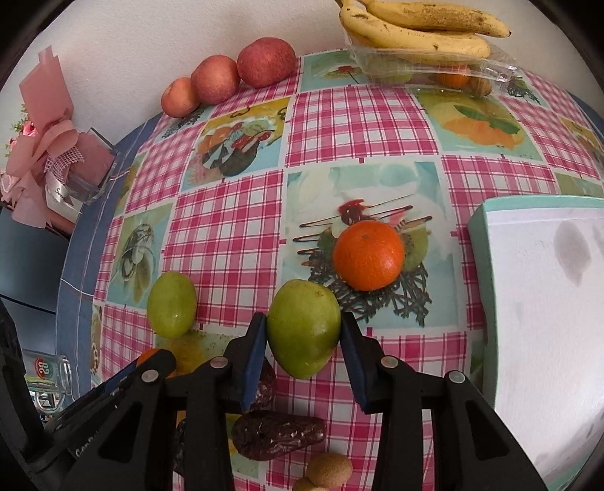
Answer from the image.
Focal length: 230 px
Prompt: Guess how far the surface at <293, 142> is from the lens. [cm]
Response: I'd say 19 cm.

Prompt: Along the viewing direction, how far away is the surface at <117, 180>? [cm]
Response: The depth is 31 cm.

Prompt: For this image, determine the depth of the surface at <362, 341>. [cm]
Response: The camera is 9 cm from the surface at <362, 341>.

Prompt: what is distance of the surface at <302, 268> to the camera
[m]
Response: That's 0.15 m.

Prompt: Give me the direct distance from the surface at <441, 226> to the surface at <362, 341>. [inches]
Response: About 4 in, straight-line.

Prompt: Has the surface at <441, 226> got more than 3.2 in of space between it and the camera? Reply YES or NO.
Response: YES.

